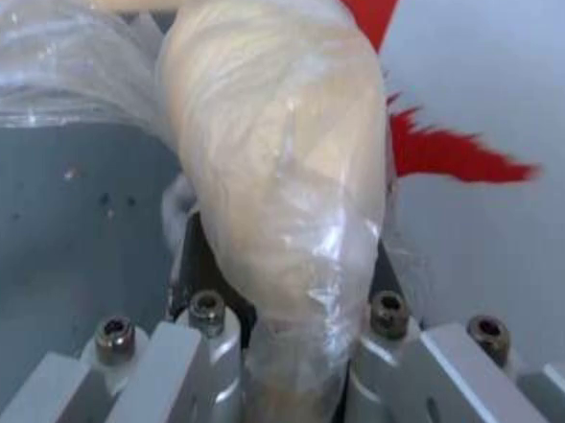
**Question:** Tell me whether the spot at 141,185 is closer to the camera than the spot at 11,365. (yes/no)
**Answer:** no

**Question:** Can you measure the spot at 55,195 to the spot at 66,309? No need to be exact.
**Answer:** 4 centimeters

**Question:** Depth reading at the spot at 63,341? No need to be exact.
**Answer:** 14 centimeters

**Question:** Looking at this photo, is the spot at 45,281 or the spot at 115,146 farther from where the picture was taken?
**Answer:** the spot at 115,146

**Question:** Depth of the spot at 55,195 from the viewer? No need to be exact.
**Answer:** 17 centimeters

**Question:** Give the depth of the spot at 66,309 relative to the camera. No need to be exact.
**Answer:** 15 centimeters

